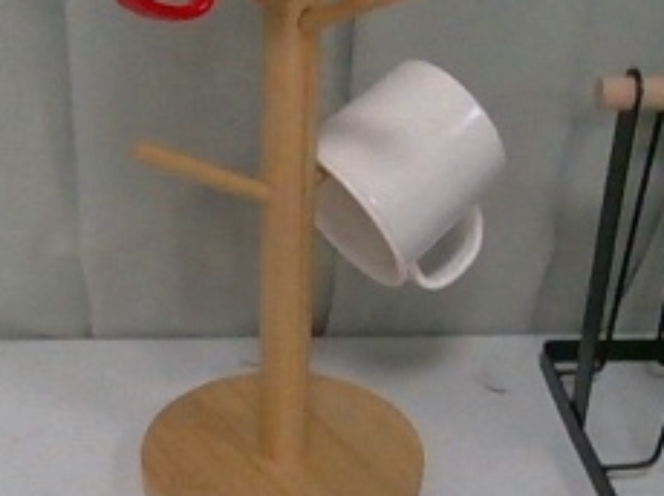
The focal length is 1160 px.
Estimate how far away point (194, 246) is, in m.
0.58
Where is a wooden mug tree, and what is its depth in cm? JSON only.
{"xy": [284, 462], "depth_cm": 50.8}
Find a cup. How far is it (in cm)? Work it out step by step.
Location: (411, 154)
Opposite edges: (339, 253), (482, 110)
Size in the image = sqrt((482 - 339)^2 + (253 - 110)^2) = 202 px
True size ≈ 8.6 cm
Distance = focal length * true size / size in the image = 1160 * 8.6 / 202 = 49.4 cm
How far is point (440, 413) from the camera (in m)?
0.57
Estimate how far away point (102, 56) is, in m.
0.50
